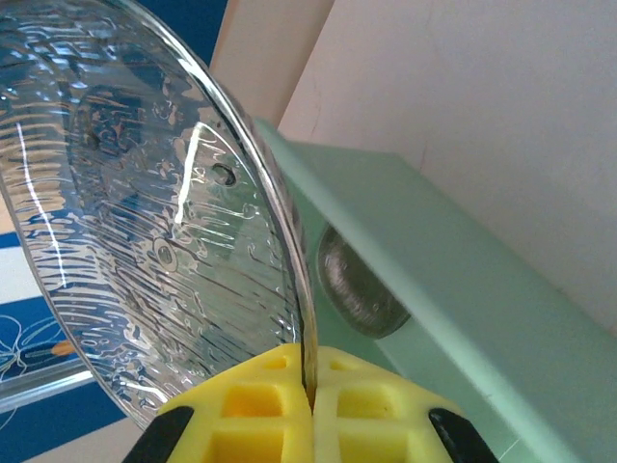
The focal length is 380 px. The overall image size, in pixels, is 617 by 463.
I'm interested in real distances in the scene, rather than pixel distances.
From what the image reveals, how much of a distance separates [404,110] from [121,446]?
80.1cm

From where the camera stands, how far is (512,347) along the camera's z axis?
7.64 inches

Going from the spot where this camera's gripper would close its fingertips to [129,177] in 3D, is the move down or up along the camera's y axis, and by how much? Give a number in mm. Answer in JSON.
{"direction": "up", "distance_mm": 54}

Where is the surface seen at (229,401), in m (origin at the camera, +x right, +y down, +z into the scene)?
(-0.014, 0.031, 0.069)

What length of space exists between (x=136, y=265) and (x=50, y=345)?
2.345 ft

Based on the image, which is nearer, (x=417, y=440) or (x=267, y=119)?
(x=417, y=440)

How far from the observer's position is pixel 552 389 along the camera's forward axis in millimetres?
180

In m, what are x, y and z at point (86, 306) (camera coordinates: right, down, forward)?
(-0.098, 0.033, 0.168)

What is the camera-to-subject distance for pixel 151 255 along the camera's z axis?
14.8 centimetres

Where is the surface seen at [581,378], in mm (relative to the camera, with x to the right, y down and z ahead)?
(150, 80, 205)

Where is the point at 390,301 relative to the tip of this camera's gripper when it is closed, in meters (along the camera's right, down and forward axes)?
(0.091, 0.043, 0.322)

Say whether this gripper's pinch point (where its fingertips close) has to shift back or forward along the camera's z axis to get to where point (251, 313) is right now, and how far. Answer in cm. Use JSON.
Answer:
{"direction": "forward", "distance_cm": 3.6}

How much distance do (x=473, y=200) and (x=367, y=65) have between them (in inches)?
7.74

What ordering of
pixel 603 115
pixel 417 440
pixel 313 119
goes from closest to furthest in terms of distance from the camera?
pixel 417 440 → pixel 603 115 → pixel 313 119

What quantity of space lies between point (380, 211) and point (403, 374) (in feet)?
0.89

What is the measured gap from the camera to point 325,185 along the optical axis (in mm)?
241

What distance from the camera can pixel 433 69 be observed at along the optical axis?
36.9 centimetres

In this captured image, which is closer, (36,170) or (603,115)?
(36,170)

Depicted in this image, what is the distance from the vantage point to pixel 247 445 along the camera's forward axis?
6.1cm

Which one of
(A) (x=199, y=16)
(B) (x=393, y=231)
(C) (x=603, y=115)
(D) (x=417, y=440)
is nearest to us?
(D) (x=417, y=440)

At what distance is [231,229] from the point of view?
12.6 cm

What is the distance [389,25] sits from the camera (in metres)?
0.40

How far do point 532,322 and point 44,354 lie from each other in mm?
820

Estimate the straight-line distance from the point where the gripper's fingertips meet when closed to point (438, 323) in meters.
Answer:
0.11

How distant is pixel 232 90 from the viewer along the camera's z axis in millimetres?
491

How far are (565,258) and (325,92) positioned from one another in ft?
1.07

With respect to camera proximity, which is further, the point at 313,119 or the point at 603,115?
the point at 313,119
